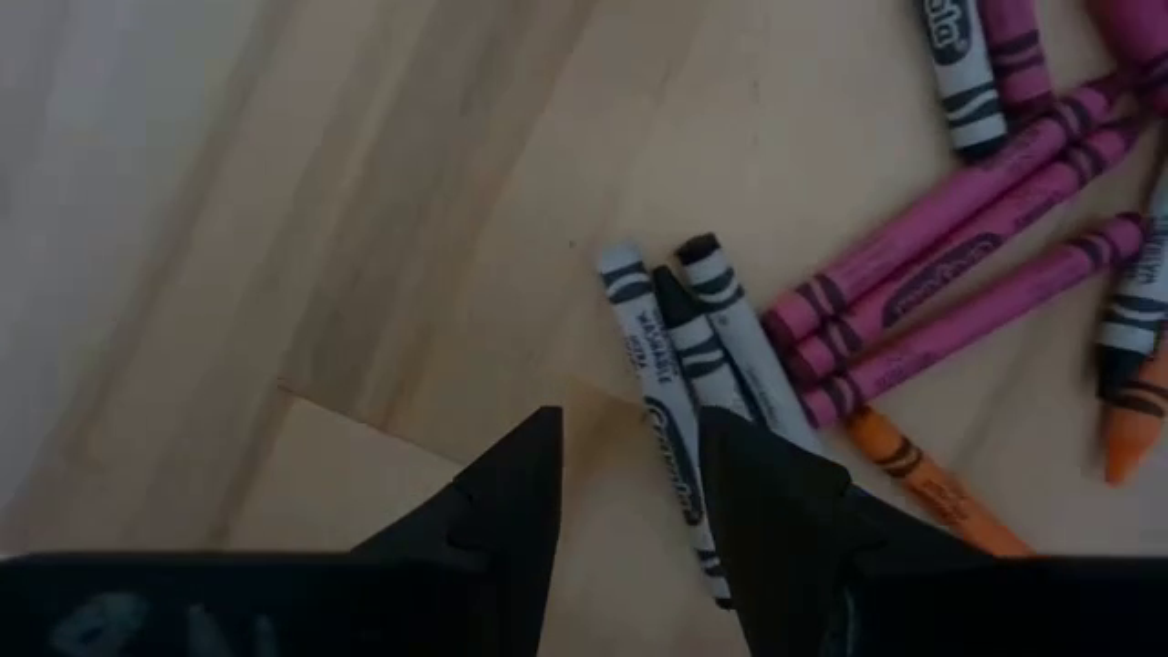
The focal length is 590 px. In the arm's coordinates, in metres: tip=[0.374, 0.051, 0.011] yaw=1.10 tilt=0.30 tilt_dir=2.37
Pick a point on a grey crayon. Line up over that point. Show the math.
Grey crayon: at (672, 424)
Where the gripper would land: (633, 425)
Gap right in the image ≈ 0.008 m
Gap up in the image ≈ 0.001 m
Image right, in the arm's axes = (cos(yaw), sin(yaw)) = (cos(1.10), sin(1.10)) = (0.454, 0.891)
Image up, in the arm's axes = (-sin(yaw), cos(yaw)) = (-0.891, 0.454)
Move = gap right · image right + gap up · image up = 0.008 · (0.454, 0.891) + 0.001 · (-0.891, 0.454) = (0.003, 0.008) m
Target = tip + move = (0.374, 0.051) + (0.003, 0.008) = (0.377, 0.059) m
Length of the move = √(0.003² + 0.008²) = 0.009 m
Already lined up (within 0.02 m)? 0.009 < 0.02, so yes
